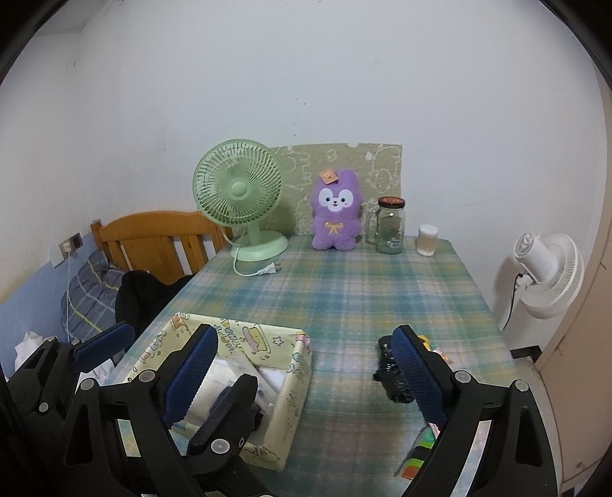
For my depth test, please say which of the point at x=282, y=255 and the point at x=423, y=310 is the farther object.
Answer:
The point at x=282, y=255, by depth.
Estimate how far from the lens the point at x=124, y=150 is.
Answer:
About 27.8 inches from the camera.
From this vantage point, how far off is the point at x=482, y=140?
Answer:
About 18.8 inches.
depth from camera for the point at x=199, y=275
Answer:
23.3 inches.
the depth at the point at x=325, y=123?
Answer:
About 22.6 inches.
